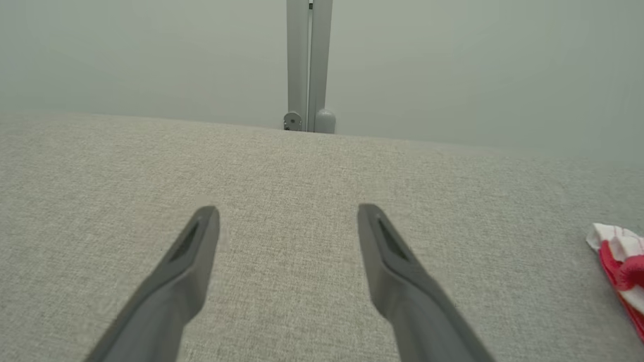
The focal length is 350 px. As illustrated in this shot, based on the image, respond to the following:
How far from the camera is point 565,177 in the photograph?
309 mm

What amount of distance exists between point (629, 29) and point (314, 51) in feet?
1.445

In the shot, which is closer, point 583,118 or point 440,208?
point 440,208

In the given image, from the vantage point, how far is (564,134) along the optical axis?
618 millimetres

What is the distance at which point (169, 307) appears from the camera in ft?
0.236

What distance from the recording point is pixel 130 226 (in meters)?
0.220

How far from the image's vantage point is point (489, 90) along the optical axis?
59.6 cm

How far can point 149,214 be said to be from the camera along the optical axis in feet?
0.755

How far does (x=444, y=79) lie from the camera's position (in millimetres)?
593

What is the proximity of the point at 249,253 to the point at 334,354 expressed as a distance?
0.077m

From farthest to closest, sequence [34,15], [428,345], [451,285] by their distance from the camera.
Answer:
[34,15]
[451,285]
[428,345]

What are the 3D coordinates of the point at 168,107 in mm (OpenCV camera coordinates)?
(-301, -145, 648)

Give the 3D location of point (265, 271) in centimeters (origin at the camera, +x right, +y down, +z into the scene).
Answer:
(-3.3, 5.3, 20.0)

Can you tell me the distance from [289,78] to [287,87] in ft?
0.058

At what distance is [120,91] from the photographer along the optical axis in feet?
2.061

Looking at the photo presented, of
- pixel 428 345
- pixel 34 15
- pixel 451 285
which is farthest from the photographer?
pixel 34 15

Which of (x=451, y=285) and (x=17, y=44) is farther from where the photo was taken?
(x=17, y=44)

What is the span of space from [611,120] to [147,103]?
796 millimetres

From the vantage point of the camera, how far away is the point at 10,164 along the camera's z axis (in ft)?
0.879

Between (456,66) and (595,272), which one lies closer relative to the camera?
(595,272)

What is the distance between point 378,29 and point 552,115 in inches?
12.31

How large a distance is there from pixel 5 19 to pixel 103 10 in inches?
7.86

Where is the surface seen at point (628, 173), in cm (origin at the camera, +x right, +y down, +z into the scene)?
(26.1, -0.6, 32.4)
